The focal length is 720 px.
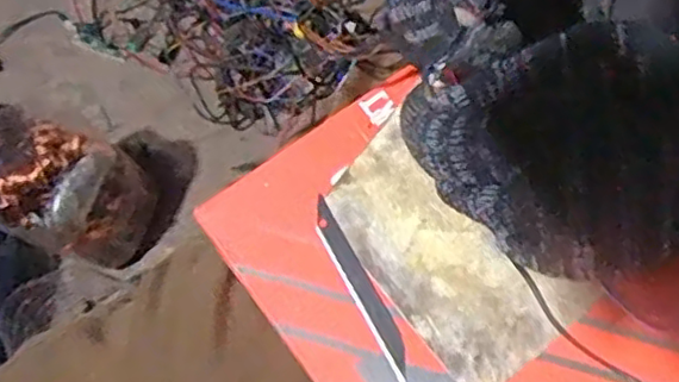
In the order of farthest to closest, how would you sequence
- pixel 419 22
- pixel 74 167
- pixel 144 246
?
pixel 144 246
pixel 74 167
pixel 419 22

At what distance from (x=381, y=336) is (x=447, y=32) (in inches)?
4.77

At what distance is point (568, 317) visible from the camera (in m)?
0.287

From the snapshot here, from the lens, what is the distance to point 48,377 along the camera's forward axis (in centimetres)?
41.0

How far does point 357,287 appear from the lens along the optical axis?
29.6cm

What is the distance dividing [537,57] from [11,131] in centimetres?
54.0

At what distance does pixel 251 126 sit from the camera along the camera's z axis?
79.7cm

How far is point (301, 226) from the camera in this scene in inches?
11.97

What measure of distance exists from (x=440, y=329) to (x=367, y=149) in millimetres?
82

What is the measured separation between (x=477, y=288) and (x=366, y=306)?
0.045m

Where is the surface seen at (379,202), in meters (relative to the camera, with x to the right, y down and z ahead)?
(0.017, 0.005, 0.305)

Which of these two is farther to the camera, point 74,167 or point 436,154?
point 74,167

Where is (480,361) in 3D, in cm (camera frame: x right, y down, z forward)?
(5.6, 6.7, 28.3)

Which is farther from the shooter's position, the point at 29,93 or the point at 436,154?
the point at 29,93

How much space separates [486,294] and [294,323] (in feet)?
0.254

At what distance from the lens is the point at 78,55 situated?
834mm

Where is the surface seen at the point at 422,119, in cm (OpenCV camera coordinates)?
(2.8, -2.4, 24.0)

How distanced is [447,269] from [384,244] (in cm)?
2.8

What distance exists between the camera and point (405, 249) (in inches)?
11.77

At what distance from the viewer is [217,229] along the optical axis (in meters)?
0.305

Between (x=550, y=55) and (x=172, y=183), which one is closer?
(x=550, y=55)

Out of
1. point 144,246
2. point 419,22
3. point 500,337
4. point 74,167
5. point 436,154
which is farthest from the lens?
point 144,246

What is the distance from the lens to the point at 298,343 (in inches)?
11.33
